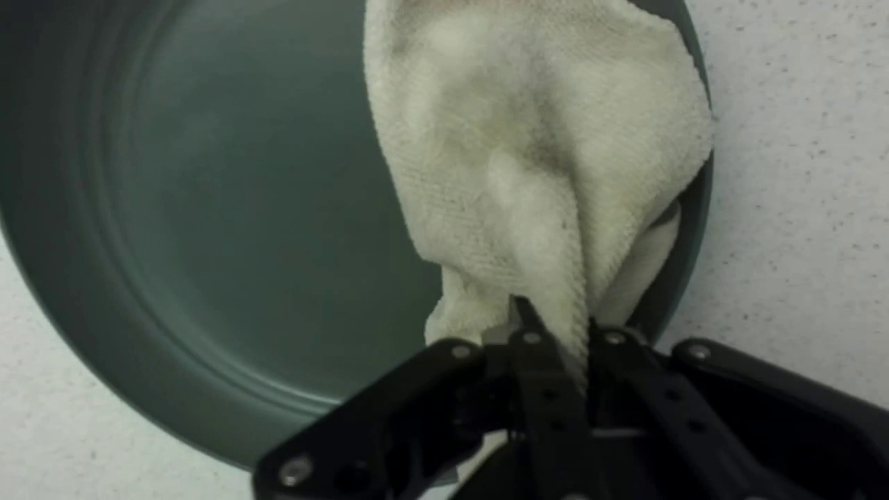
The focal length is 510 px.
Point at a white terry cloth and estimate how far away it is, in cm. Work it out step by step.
Location: (542, 110)
Edge pixels: (394, 182), (688, 182)
Size in pixels = 688 - 394 = 294 px
True size ≈ 9.1 cm
Depth = focal length × true size / size in pixels = 510 × 9.1 / 294 = 15.8 cm
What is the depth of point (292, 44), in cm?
19.0
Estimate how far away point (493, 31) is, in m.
0.161
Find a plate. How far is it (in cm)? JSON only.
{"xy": [233, 283], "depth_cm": 22.3}
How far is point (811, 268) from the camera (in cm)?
20.6
